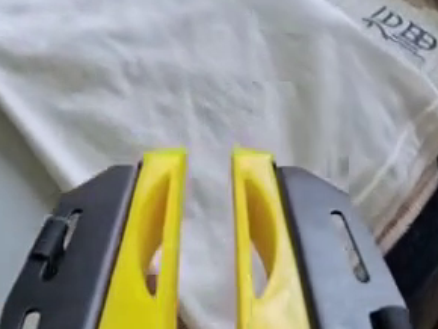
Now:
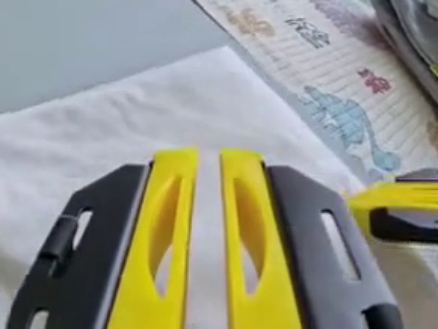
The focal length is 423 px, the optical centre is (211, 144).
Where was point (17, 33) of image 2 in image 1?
out of view
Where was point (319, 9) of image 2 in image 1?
out of view
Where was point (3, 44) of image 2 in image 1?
out of view
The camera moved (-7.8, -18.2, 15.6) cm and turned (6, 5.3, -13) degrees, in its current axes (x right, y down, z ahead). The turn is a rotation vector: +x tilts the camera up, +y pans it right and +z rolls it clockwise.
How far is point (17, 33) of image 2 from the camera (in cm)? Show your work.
Same point in image 1: out of view, so can't triangulate
Depth by eye ≈ 47.6 cm
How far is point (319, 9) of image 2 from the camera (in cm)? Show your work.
Same point in image 1: out of view, so can't triangulate
Depth by eye ≈ 87.8 cm
